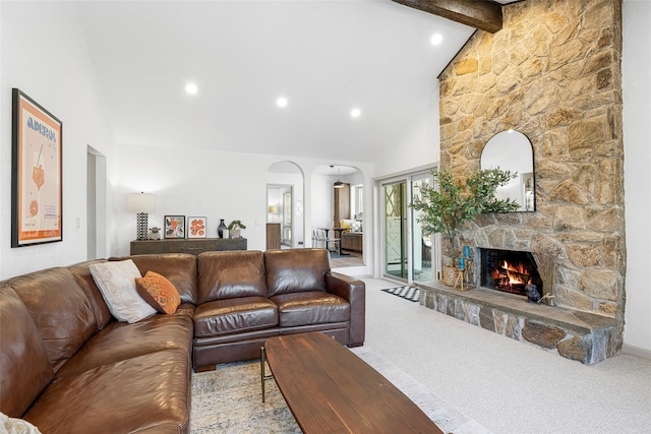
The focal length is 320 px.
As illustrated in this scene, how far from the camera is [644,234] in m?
2.84

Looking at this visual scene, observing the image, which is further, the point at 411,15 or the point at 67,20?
the point at 411,15

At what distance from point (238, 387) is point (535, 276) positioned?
11.0 ft

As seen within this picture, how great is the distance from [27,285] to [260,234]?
13.9 feet

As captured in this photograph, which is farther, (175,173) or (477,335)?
(175,173)

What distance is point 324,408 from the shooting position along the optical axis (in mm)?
1375

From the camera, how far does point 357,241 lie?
9117 millimetres

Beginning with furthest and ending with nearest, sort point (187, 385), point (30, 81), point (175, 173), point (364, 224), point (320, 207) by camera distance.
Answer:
1. point (320, 207)
2. point (364, 224)
3. point (175, 173)
4. point (30, 81)
5. point (187, 385)

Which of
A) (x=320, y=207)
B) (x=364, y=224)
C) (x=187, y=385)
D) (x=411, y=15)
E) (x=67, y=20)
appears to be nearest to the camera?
(x=187, y=385)

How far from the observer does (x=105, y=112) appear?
14.1 ft

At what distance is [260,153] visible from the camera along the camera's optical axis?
5.94 meters

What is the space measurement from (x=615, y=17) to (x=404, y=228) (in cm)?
387

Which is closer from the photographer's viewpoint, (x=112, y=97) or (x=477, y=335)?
(x=477, y=335)

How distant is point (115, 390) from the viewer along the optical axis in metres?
1.41

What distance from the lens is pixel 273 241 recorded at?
9062 mm

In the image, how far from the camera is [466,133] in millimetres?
4344

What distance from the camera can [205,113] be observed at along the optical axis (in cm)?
478

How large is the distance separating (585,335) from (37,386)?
3674 mm

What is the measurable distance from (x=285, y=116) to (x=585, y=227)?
405 cm

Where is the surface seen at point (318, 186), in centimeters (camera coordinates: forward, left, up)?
(1098, 23, 104)

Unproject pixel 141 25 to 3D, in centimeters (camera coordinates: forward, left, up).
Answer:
(337, 192, 200)

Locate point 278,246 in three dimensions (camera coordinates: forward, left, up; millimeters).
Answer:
(9258, 1358, -847)

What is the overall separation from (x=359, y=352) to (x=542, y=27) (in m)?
3.86
